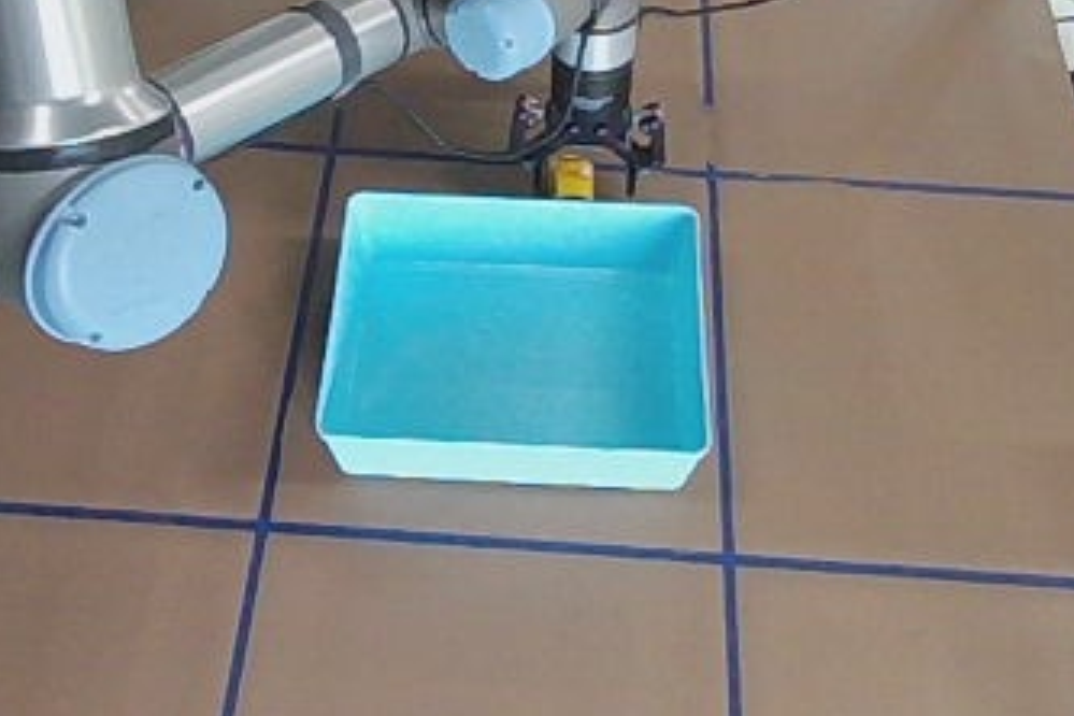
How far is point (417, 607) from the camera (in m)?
0.983
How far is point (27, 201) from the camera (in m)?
0.653
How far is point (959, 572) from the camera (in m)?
1.003
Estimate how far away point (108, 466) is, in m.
1.056
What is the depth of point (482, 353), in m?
1.110
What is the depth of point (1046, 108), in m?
1.286
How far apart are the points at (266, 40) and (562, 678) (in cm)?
55.7
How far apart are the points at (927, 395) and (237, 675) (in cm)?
65.2
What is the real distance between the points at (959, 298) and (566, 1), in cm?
51.8
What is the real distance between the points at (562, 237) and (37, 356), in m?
0.507
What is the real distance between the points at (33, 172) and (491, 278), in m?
0.581
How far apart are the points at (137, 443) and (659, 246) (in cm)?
51.4
